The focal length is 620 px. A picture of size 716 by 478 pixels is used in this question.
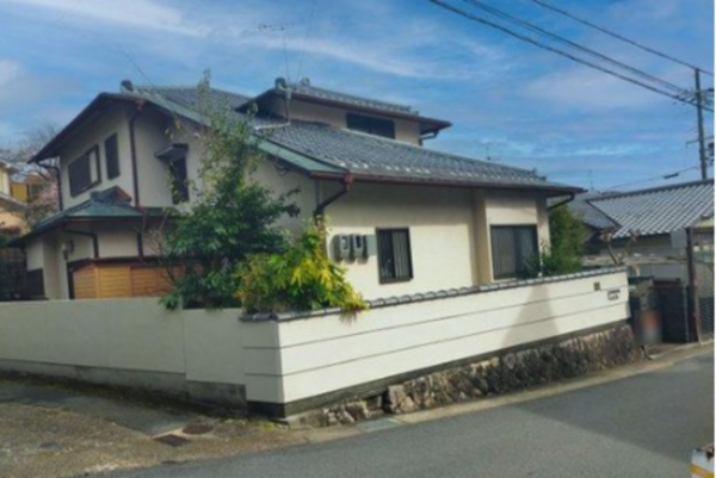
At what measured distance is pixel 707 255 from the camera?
16.8m

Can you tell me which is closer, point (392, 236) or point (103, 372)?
point (103, 372)

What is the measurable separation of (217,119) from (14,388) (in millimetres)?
5631

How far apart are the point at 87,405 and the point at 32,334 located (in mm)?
3465

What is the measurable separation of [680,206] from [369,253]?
14.8 meters

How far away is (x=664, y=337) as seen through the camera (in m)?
14.6

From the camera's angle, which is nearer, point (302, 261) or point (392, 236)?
point (302, 261)

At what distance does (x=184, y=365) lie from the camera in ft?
27.6

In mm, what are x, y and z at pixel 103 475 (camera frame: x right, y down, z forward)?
(-2375, 2202, 5762)

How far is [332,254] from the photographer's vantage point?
10.3 meters

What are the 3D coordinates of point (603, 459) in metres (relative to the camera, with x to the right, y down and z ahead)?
(2.35, 2.11, 5.92)

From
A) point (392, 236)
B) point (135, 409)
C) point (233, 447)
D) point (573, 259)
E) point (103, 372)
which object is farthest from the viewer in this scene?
point (573, 259)

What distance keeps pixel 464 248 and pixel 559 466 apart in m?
7.44

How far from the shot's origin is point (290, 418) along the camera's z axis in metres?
7.36

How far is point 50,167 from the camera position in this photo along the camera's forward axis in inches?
818

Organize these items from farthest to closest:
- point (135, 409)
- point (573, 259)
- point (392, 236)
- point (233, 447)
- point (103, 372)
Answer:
point (573, 259) > point (392, 236) > point (103, 372) > point (135, 409) > point (233, 447)

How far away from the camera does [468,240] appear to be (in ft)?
42.7

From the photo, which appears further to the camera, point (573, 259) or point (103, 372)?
point (573, 259)

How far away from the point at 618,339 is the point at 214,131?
9.16 metres

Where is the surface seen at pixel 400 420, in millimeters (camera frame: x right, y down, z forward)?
(551, 2361, 8047)

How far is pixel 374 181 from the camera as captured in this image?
10.5 m

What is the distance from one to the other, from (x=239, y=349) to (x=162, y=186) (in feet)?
25.3

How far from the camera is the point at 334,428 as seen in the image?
759 cm
